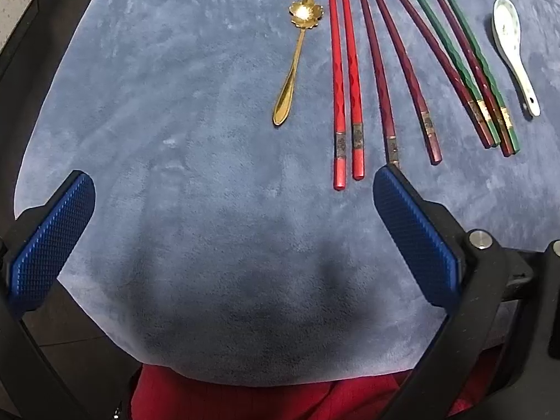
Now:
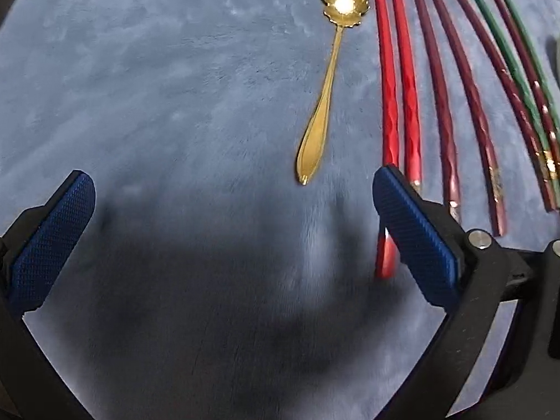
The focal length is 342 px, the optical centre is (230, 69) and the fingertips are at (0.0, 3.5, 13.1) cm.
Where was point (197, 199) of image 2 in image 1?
[212, 142]
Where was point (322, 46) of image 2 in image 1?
[290, 43]
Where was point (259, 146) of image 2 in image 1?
[249, 107]
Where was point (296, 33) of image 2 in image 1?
[272, 36]
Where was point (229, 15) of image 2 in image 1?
[227, 29]
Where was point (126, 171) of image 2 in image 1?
[166, 129]
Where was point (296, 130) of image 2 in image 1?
[273, 96]
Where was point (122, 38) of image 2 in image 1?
[157, 49]
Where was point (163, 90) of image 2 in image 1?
[187, 79]
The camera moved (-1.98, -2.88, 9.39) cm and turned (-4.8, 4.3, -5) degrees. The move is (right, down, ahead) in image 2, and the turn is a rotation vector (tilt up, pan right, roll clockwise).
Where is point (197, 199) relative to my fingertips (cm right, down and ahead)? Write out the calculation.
Same point in image 1: (212, 142)
Lens distortion: small
With the camera's turn undone = (212, 142) rotated by (4.8, -4.3, 5) degrees = (182, 110)
Disparity in y = 110 − 199 = -89 px
Pixels from centre = 110 − 69 = 41 px
Depth = (focal length × move down − pixels from centre × move ahead) ÷ disparity = (342 × (-2.88) − 41 × 9.39) ÷ (-89) = (-984.96 − 384.99) ÷ (-89) = -1369.95 ÷ (-89) = 15.4 cm
Right of the camera ≈ -1.6 cm
Down from the camera ≈ 6.2 cm
From the fingertips = (right, down, depth) − fingertips = (-1.6, 6.2, 15.4) − (0.0, 3.5, 13.1) = (-1.6, 2.7, 2.3) cm
Would the fingertips close on that exact spot? no
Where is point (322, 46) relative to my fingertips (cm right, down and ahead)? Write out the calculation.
Same point in image 1: (290, 43)
Lens distortion: small
With the camera's turn undone = (290, 43) rotated by (4.8, -4.3, 5) degrees = (268, 19)
Disparity in x = 268 − 322 = -54 px
Pixels from centre = 268 − 230 = 38 px
Depth = (focal length × move right − pixels from centre × move ahead) ÷ disparity = (342 × (-1.98) − 38 × 9.39) ÷ (-54) = (-677.16 − 356.82) ÷ (-54) = -1033.98 ÷ (-54) = 19.1 cm
Right of the camera = (x − centre x) × depth ÷ focal length = (322 − 230) × 19.1 ÷ 342 = 5.1 cm
Down from the camera = (y − centre y) × depth ÷ focal length = (46 − 69) × 19.1 ÷ 342 = -1.3 cm
From the fingertips = (right, down, depth) − fingertips = (5.1, -1.3, 19.1) − (0.0, 3.5, 13.1) = (5.1, -4.8, 6.0) cm
Would the fingertips close on that exact spot? no
